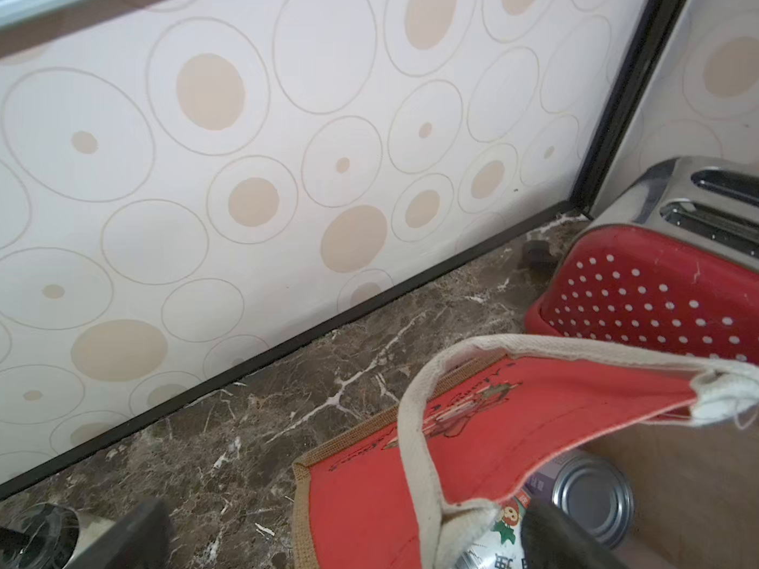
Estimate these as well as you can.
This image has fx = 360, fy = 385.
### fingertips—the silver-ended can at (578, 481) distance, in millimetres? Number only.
317

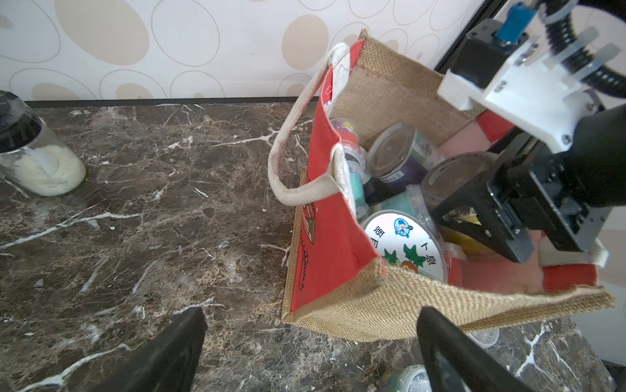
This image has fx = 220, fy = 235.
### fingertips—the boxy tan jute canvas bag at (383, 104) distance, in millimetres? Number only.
273

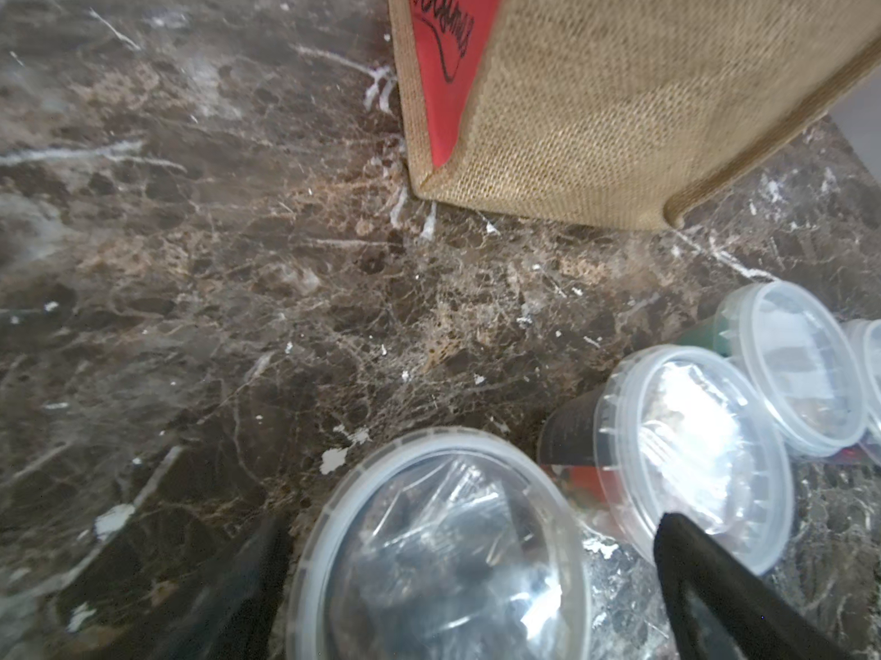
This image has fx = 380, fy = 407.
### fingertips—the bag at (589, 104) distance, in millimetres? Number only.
150

